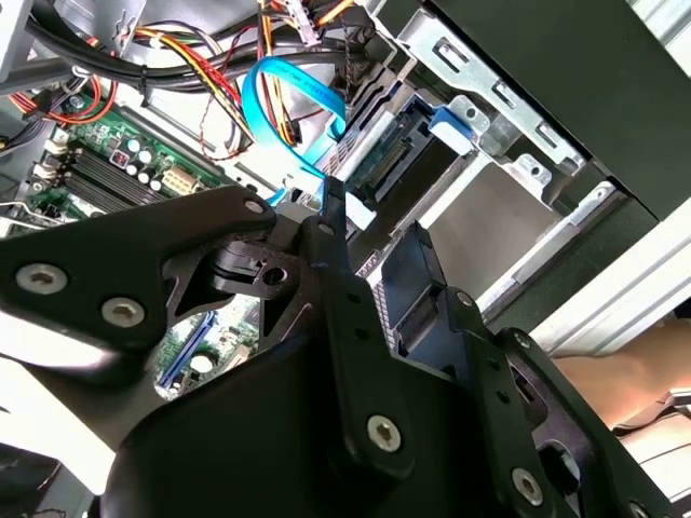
Check if the point at x=41, y=251 is closer to camera than the point at x=482, y=57.
[A] No
[B] Yes
Answer: [B]
how far away is the point at x=482, y=57 from the point at x=87, y=406
[A] 122 centimeters
[B] 59 centimeters
[C] 14 centimeters
[D] 29 centimeters
Answer: [C]
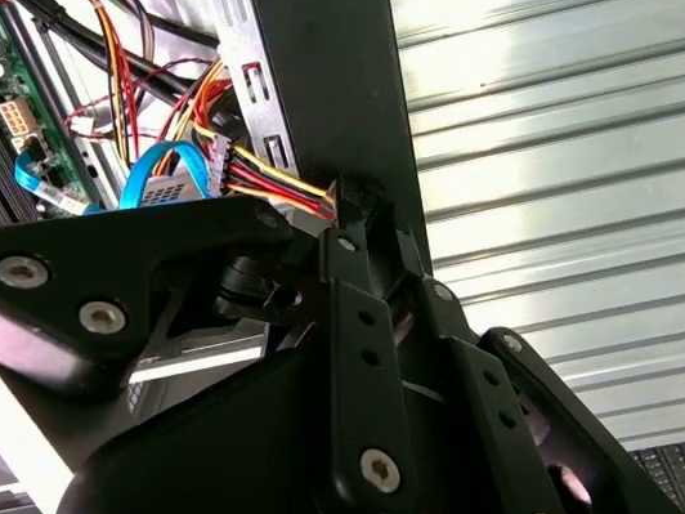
Check if the point at x=200, y=463 is closer to camera than the point at x=184, y=294.
[A] No
[B] Yes
Answer: [B]
how far away is the point at x=184, y=294 from the point at x=546, y=19
[A] 30 centimeters
[B] 65 centimeters
Answer: [A]
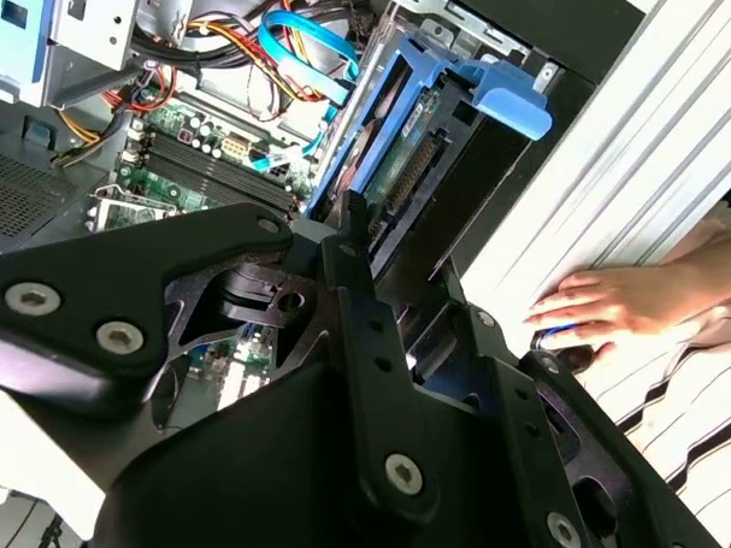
Check if the point at x=483, y=242 is closer to camera than the point at x=561, y=58.
[A] Yes
[B] No
Answer: [B]
how far away is the point at x=493, y=418 from the point at x=483, y=242
[A] 48 centimeters
[B] 31 centimeters
[C] 20 centimeters
Answer: [C]
